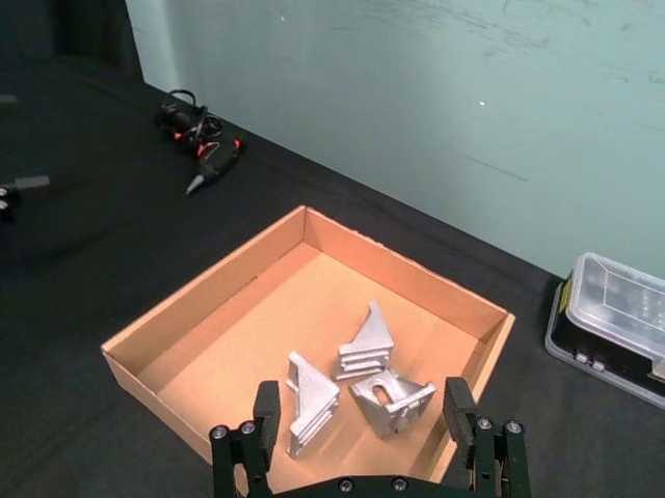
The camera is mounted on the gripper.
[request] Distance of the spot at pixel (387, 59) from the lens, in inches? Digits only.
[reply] 26.6
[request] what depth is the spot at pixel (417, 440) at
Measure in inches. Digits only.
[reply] 10.4
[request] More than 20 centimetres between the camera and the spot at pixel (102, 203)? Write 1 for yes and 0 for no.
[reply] 1
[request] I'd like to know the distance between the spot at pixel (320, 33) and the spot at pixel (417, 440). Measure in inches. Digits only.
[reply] 27.2
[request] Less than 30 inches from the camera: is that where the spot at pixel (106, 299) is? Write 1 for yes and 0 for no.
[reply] 1
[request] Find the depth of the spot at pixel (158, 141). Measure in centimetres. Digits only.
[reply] 50.3
